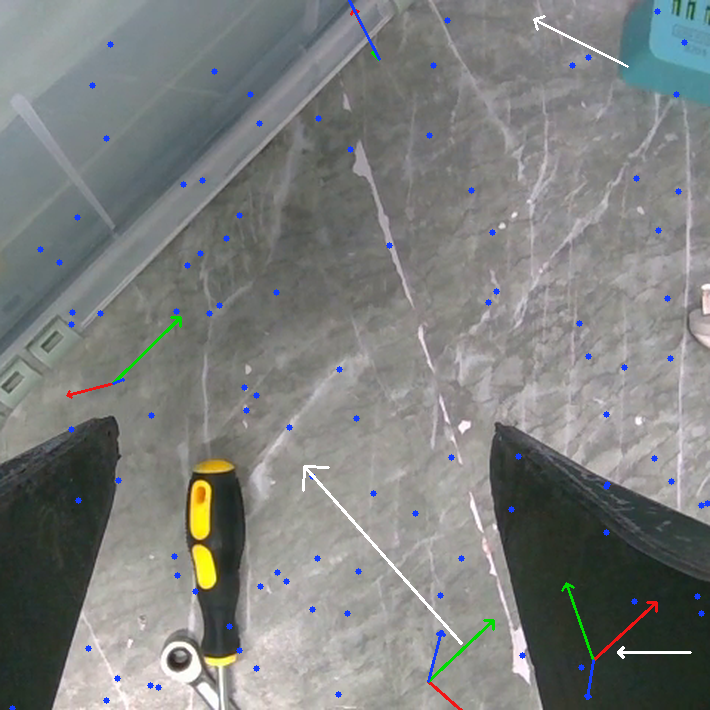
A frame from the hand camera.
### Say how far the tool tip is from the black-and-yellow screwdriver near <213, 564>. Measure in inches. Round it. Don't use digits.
Eight inches.

